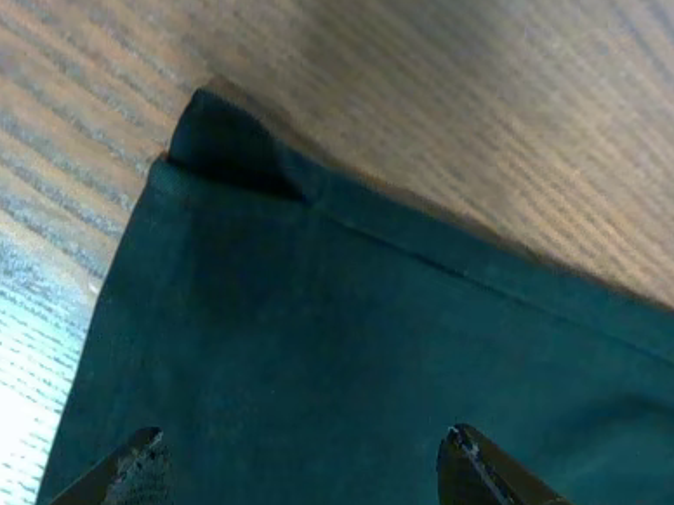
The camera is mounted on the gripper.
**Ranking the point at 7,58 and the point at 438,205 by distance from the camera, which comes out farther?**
point at 438,205

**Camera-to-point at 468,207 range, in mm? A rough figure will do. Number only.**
212

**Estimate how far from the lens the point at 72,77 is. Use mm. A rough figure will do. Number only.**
166

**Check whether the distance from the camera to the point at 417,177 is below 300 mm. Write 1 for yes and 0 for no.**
1

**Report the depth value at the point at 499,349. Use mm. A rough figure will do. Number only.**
221

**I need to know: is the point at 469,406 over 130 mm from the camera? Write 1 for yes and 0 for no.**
1

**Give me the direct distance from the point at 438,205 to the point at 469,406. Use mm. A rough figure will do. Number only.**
79

